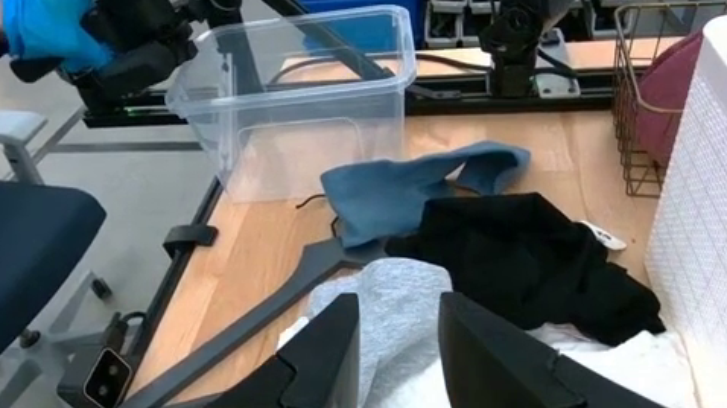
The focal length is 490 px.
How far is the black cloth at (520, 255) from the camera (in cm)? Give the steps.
Physical size ~ 21.3 cm
Opposite edges: (425, 202), (658, 333)
Size in pixels = sqrt((658 - 425)**2 + (333 - 202)**2) = 267 px
Depth = focal length * physical size / size in pixels = 490 * 21.3 / 267 = 39.1 cm
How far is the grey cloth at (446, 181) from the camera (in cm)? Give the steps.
Physical size ~ 21.2 cm
Opposite edges: (334, 209), (527, 162)
Size in pixels = sqrt((527 - 334)**2 + (209 - 162)**2) = 199 px
Depth = focal length * physical size / size in pixels = 490 * 21.2 / 199 = 52.2 cm
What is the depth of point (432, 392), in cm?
31.5
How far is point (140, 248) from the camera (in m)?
1.873
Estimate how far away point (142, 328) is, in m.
0.489
